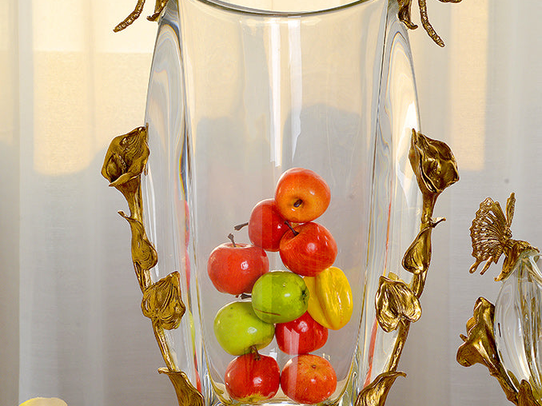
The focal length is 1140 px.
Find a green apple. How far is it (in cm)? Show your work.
Pixel: (241, 328)
Edge pixels: (215, 316), (270, 341)
Size in the image = sqrt((270 - 215)^2 + (341 - 316)^2) = 60 px
True size: about 4.0 cm
Depth = focal length * true size / size in the image = 1140 * 4.0 / 60 = 76.0 cm
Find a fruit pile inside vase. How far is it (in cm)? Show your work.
Pixel: (282, 296)
Edge pixels: (271, 398), (293, 168)
Size in the image = sqrt((293 - 271)^2 + (398 - 168)^2) = 231 px
True size: about 15.3 cm
Depth = focal length * true size / size in the image = 1140 * 15.3 / 231 = 75.5 cm
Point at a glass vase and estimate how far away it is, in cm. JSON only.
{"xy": [318, 209], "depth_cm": 75.3}
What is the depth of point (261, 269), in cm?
75.6
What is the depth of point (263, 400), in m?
0.76
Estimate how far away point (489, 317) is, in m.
0.78
